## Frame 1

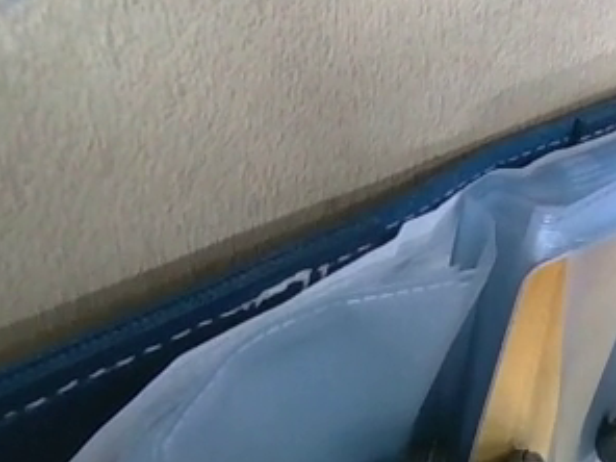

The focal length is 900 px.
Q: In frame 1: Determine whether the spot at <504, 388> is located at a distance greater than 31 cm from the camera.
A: No.
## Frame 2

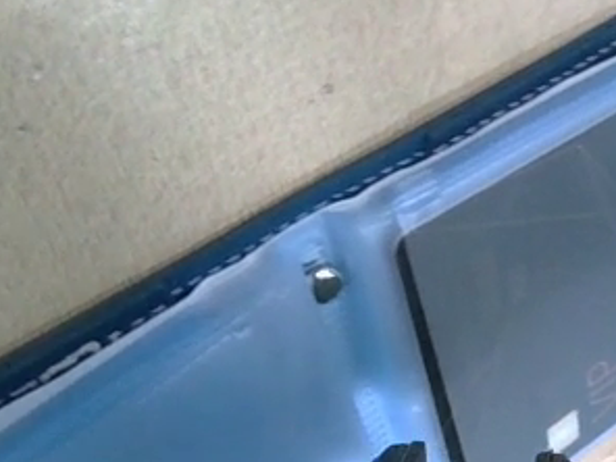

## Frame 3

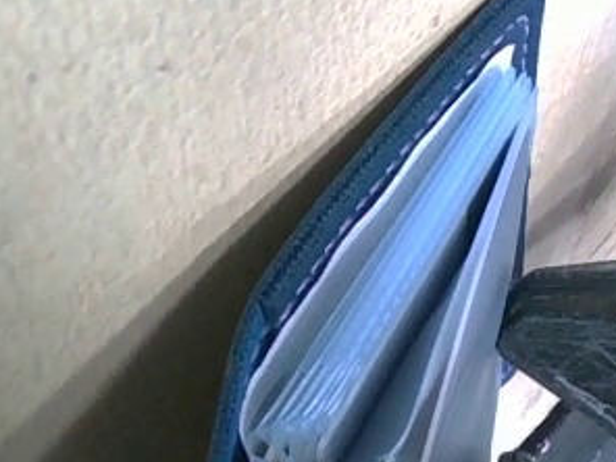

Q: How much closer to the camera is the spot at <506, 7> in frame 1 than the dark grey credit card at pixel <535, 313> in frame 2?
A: 5.0 cm.
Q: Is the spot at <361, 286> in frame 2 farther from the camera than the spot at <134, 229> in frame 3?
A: Yes.
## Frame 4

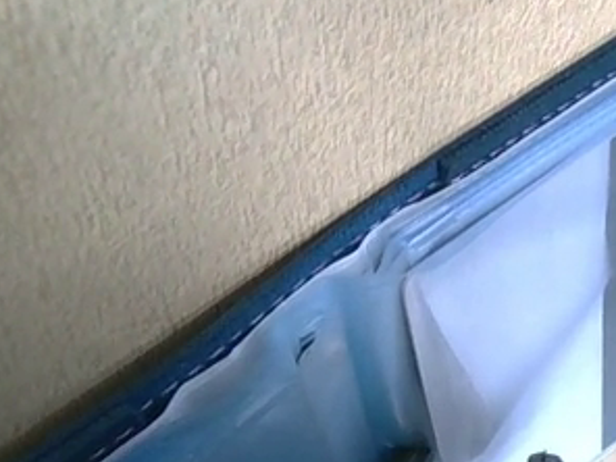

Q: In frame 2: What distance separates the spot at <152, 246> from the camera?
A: 12.7 cm.
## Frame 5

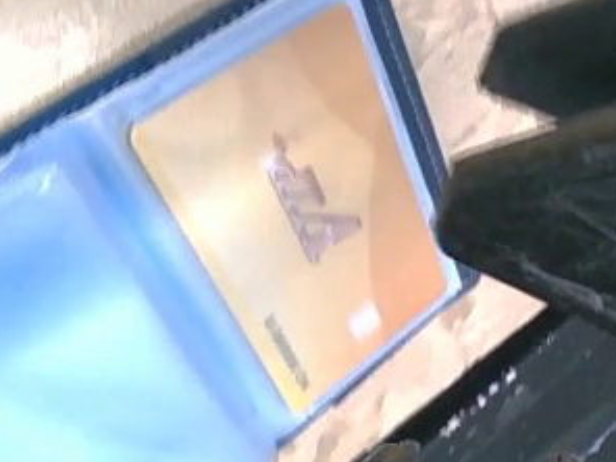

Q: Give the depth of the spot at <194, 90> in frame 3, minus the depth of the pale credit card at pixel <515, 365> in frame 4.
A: -5.8 cm.
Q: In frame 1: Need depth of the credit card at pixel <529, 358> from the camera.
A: 13.5 cm.
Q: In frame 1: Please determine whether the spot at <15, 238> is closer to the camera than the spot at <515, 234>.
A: Yes.
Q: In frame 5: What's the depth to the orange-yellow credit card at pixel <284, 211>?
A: 21.1 cm.
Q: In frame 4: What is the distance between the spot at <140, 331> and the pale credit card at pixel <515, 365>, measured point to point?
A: 6.7 cm.
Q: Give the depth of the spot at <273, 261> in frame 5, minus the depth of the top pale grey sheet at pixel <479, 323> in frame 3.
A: 7.8 cm.
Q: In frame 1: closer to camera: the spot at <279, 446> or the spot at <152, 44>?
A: The spot at <152, 44>.
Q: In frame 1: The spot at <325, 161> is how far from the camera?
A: 10.9 cm.
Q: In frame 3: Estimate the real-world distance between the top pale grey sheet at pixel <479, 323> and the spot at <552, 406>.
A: 14.8 cm.
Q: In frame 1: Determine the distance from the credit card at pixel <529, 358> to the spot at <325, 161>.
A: 4.9 cm.
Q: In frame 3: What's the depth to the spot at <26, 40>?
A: 6.9 cm.
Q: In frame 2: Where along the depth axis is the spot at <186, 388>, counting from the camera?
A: 13.6 cm.
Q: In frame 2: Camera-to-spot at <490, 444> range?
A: 17.7 cm.
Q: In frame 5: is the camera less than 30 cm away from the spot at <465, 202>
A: Yes.
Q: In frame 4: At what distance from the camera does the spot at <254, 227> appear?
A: 9.8 cm.
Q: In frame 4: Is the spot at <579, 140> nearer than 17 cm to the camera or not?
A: Yes.
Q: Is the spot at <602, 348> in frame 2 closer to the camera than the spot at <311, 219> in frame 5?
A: Yes.
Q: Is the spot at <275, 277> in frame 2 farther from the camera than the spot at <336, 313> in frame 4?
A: Yes.
